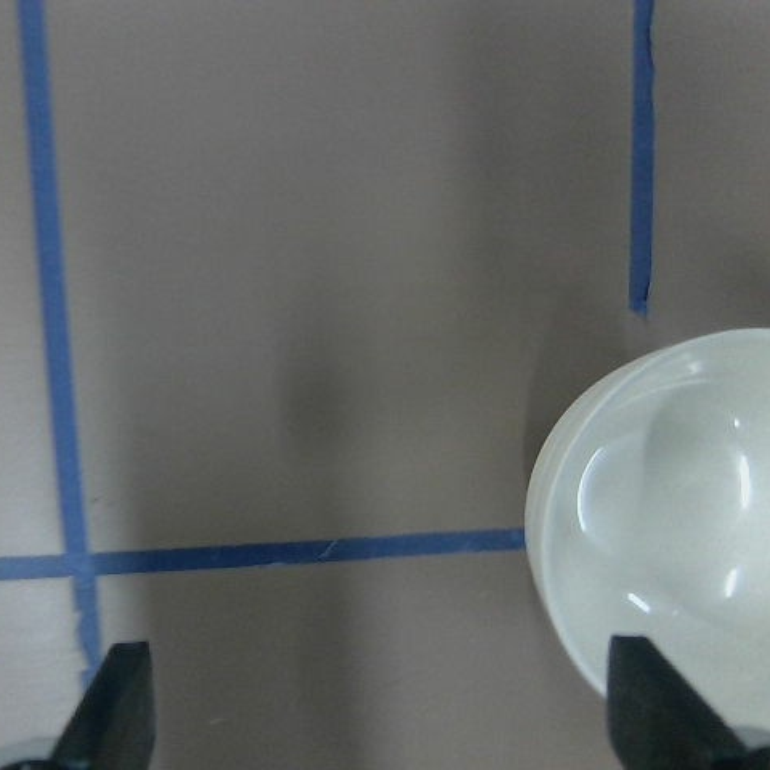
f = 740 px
Input: Tool tip moves 4.5 inches along its heading. Still short of the bowl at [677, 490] afterwards?
Output: yes
Input: How far to the left or right of where the gripper is pointing is the bowl? Answer in a sentence.
Output: That's 5.6 inches to the right.
